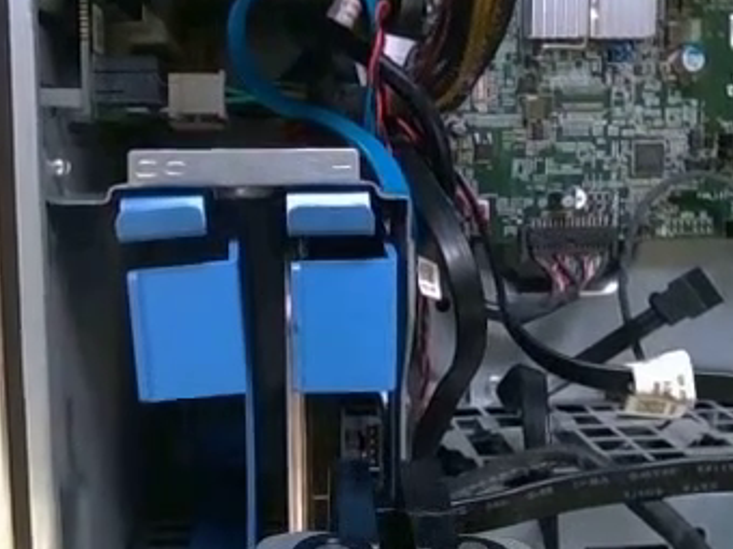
Which is closer to the camera if you compare point 220,169 and point 658,263?
Point 220,169.
the grey sheet-metal drive cage located at 242,164 further than 290 mm from cam
Reply YES or NO.
NO.
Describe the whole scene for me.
I'm looking into an open computer case. On the left, a metal cage holds blue plastic pieces, and black cables run down beside it. A green circuit board is at the upper right, with a loose black connector and a grid-like panel below it.
Measure point 253,252 to the grey sheet-metal drive cage located at 242,164, straight line. No need to be exact.
20 mm.
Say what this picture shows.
It shows the inside of an open computer case, with blue plastic latches in a metal cage next to cables and a circuit board.
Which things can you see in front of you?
I can see blue plastic tabs, a metal bracket, a green circuit board, black cables, a blue cable and some thin coloured wires.
